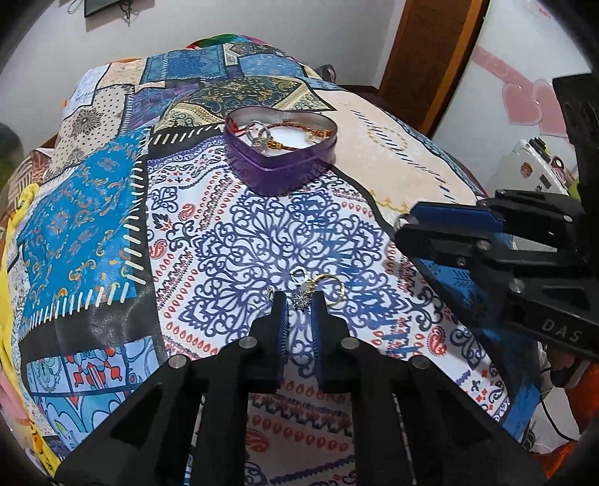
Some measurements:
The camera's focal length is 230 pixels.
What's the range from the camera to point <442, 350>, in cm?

Close to 9.7 centimetres.

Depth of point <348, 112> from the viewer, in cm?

Looks like 27.6 centimetres.

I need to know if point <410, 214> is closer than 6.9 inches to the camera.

Yes

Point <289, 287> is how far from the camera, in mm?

That's 131 millimetres.

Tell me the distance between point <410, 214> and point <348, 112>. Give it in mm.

About 217 millimetres, straight-line.

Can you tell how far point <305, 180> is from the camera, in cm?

Depth: 17.5 centimetres.

